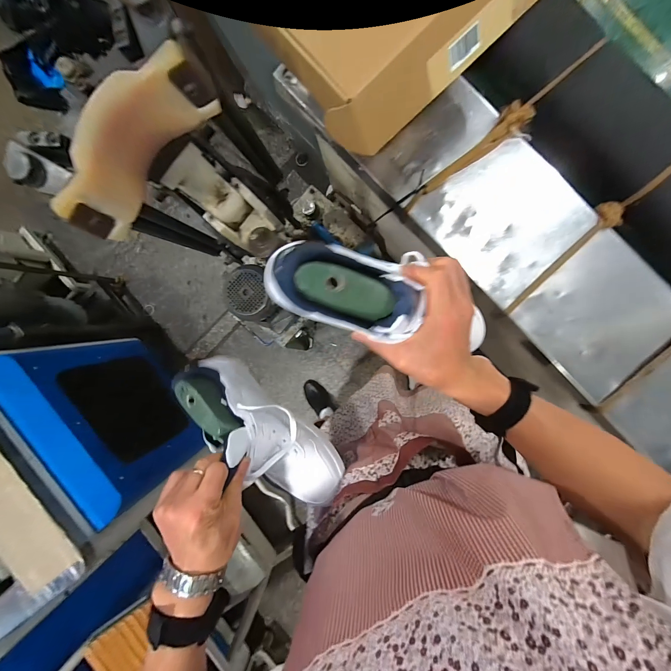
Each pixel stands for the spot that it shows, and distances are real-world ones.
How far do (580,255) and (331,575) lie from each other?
63.8cm

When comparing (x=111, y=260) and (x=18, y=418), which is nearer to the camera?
(x=18, y=418)

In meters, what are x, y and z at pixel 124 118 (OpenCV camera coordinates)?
(-0.199, -0.205, 0.276)

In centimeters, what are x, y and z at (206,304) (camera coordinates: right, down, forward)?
(-60.2, -14.5, 137.1)

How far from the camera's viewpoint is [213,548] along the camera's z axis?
295mm

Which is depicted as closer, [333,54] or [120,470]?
[333,54]

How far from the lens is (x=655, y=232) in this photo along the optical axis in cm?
54.0

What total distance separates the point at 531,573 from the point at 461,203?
1.855 ft

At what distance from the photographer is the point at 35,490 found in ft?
2.063

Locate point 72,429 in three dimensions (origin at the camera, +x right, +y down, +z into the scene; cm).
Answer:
(-63.2, 22.6, 70.3)

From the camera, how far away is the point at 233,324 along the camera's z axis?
4.375 ft

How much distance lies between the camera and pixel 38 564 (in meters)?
0.703

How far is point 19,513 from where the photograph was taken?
26.80 inches

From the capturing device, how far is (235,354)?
4.343 ft

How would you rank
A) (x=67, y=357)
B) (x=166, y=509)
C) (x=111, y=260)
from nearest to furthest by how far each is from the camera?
(x=166, y=509), (x=67, y=357), (x=111, y=260)

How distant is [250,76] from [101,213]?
1172 millimetres

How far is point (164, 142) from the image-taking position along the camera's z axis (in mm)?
318

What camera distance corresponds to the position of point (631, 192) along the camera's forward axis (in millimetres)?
507

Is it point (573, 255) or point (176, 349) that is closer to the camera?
point (573, 255)

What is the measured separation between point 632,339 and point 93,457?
1.182 m

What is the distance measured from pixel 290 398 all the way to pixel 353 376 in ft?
0.999

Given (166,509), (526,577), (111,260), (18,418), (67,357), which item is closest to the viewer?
(526,577)

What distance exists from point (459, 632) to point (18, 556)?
1018mm
